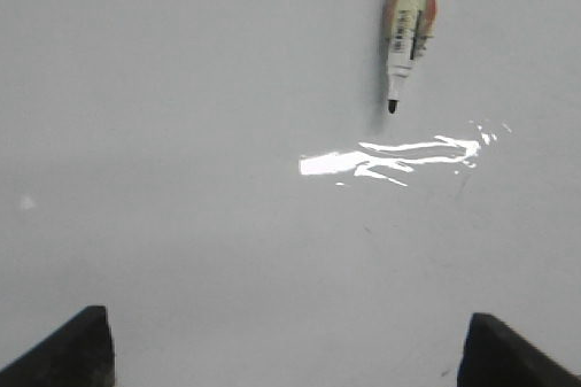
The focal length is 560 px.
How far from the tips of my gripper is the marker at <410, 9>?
Distance is 24.9 centimetres.
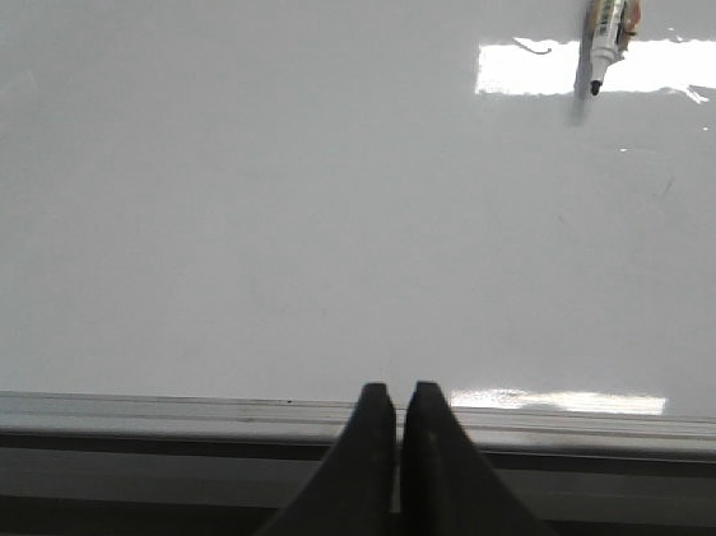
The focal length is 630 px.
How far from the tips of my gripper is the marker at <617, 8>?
Distance is 32.0 centimetres.
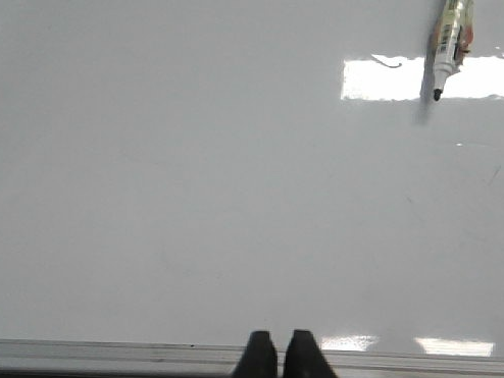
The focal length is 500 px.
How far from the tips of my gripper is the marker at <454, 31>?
Distance is 32.0 centimetres.
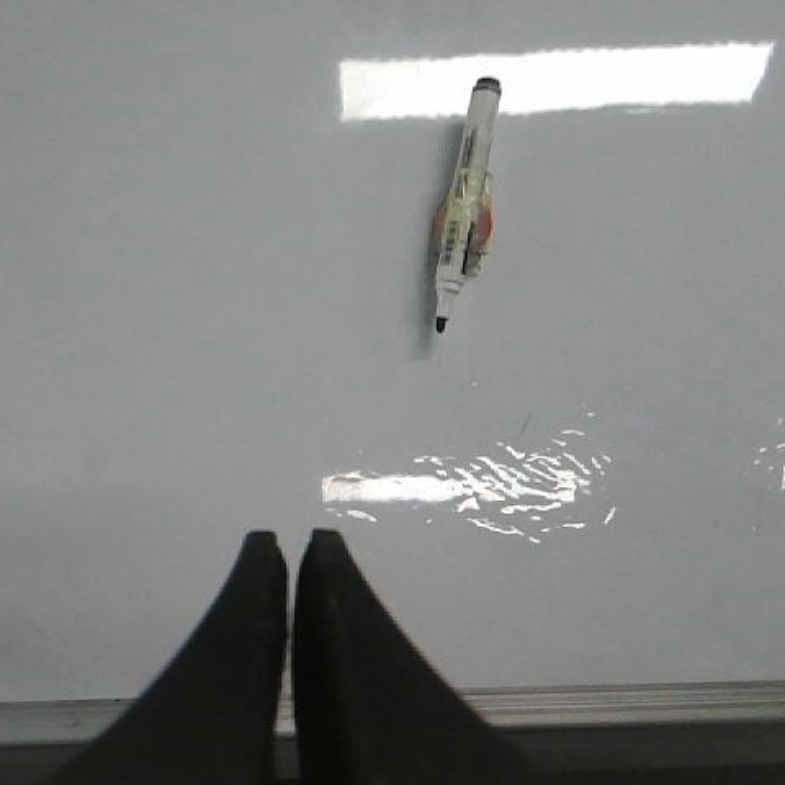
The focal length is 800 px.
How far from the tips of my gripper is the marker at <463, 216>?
Distance is 31.5 centimetres.
